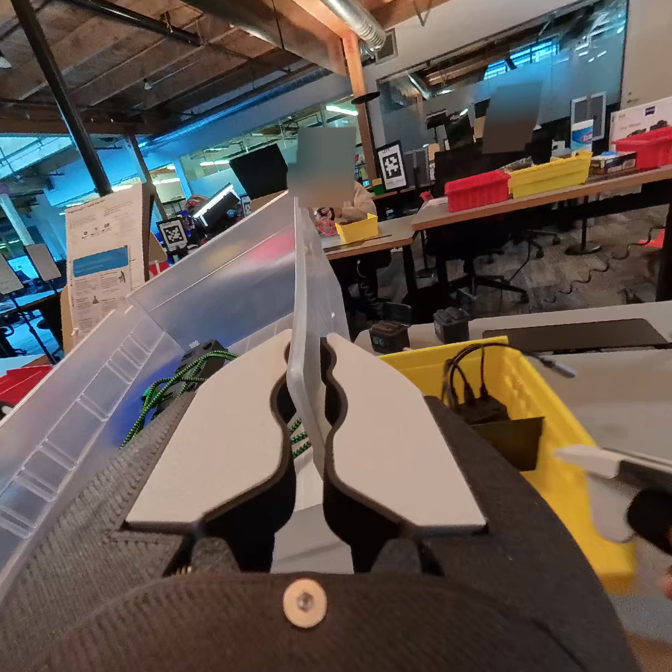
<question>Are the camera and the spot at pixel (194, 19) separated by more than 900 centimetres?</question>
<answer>No</answer>
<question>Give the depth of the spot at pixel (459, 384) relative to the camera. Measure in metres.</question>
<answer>0.522 metres</answer>
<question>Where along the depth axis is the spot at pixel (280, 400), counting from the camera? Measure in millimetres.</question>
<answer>97 millimetres</answer>
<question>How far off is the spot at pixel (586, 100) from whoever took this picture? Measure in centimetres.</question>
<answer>289.3 centimetres</answer>
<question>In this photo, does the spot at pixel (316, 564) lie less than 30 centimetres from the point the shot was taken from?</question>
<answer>No</answer>
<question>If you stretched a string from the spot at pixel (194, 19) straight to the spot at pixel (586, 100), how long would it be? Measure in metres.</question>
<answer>4.627 metres</answer>
